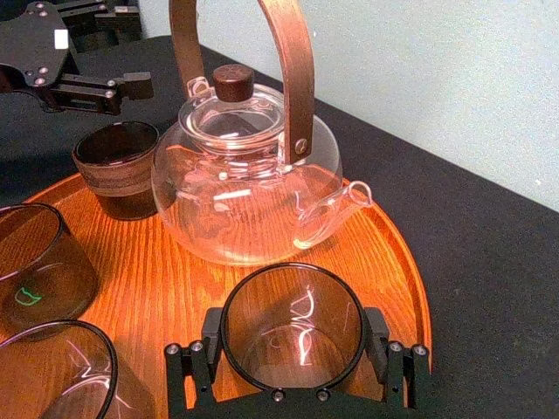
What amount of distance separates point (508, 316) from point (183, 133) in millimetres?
246

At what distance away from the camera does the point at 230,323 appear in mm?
171

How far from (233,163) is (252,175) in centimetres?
1.4

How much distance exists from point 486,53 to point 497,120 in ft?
0.190

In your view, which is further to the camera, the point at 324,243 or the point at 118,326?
the point at 324,243

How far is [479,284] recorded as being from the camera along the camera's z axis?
238mm

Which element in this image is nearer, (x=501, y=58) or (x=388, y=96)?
(x=501, y=58)

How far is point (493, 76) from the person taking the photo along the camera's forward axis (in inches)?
11.39

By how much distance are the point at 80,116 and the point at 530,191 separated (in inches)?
20.47

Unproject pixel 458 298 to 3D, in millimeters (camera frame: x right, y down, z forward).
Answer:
(119, 57, 230)

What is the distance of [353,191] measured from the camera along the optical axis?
7.35 inches

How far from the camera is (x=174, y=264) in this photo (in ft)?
0.841

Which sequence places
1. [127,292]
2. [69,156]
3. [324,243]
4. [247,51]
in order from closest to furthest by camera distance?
[127,292], [324,243], [69,156], [247,51]

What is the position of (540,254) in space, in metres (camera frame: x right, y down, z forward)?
(0.194, 0.030, 0.255)

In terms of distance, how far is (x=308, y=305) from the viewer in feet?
0.631

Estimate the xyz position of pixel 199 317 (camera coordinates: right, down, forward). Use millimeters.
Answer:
(-53, 67, 223)

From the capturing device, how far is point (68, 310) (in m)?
0.217

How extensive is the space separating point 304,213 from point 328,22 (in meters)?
0.296

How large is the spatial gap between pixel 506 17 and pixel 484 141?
102 mm

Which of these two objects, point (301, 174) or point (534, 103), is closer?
point (301, 174)

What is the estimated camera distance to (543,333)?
0.210 m

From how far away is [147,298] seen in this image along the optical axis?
0.773ft

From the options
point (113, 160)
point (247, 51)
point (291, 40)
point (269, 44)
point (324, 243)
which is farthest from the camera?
point (247, 51)
